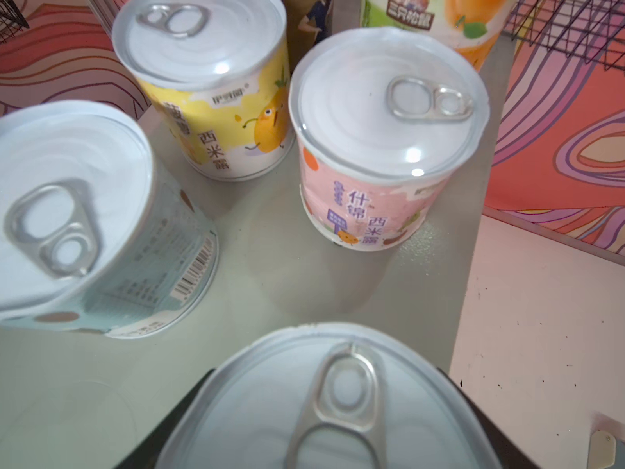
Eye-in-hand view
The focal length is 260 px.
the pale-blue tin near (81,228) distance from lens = 3.3 in
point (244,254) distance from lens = 5.6 in
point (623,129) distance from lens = 13.9 in
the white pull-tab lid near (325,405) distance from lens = 2.7 in
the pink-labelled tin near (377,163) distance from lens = 3.6 in
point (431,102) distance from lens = 3.9 in
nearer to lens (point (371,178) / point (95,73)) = point (371,178)
